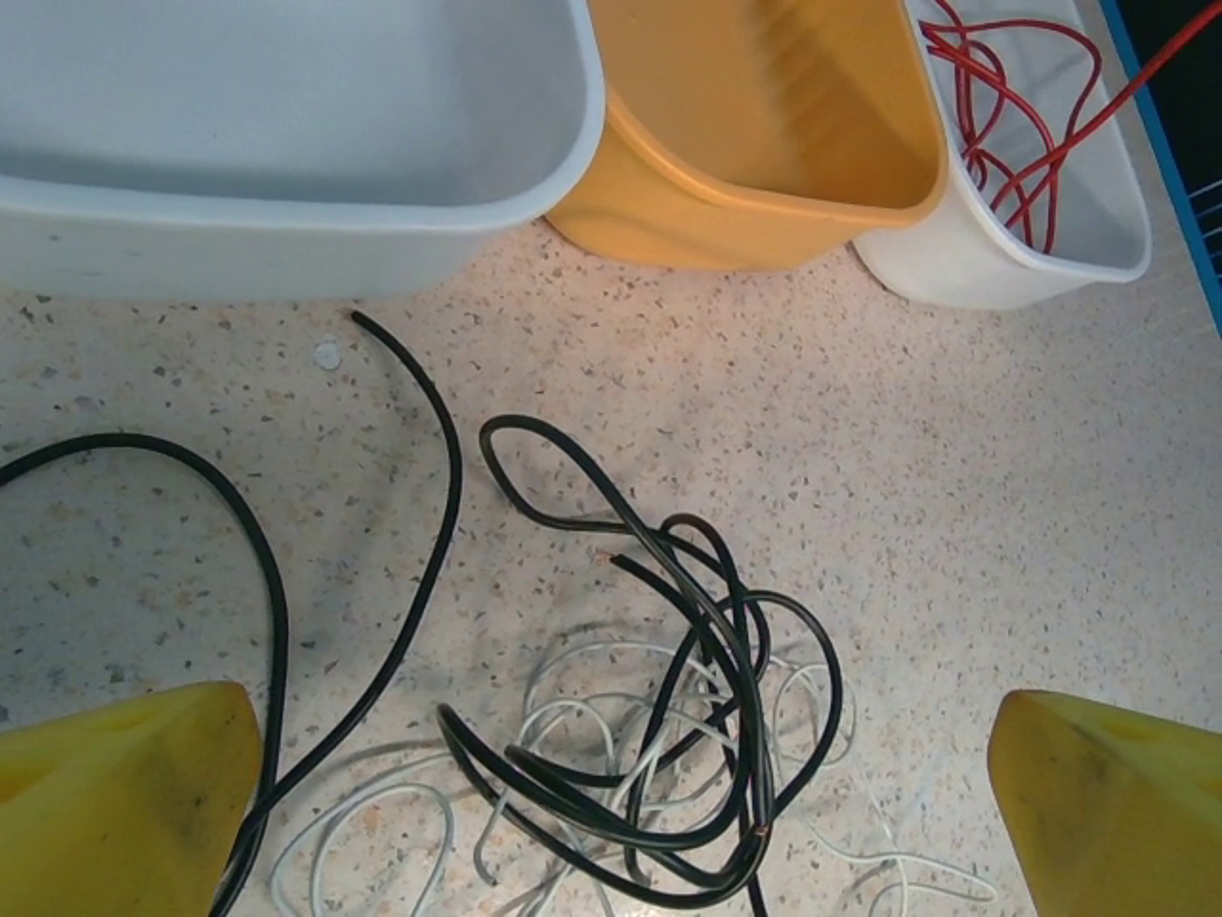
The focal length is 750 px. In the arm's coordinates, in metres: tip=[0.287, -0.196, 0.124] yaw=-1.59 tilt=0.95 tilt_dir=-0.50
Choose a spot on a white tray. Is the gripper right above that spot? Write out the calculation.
White tray: pixel (995, 268)
Spot straight below the gripper: (377, 723)
Error right in the image ≈ 0.215 m
Error up in the image ≈ 0.175 m
Image right, in the arm's axes = (cos(yaw), sin(yaw)) = (cos(-1.59), sin(-1.59)) = (-0.019, -1.000)
Image up, in the arm's axes = (-sin(yaw), cos(yaw)) = (1.000, -0.019)
Move = error right · image right + error up · image up = 0.215 · (-0.019, -1.000) + 0.175 · (1.000, -0.019) = (0.171, -0.218) m
New position = tip + move = (0.287, -0.196) + (0.171, -0.218) = (0.458, -0.414) m
Length of the move = √(0.171² + (-0.218)²) = 0.277 m
Lined up (within 0.02 m)? 0.277 ≥ 0.02, so no
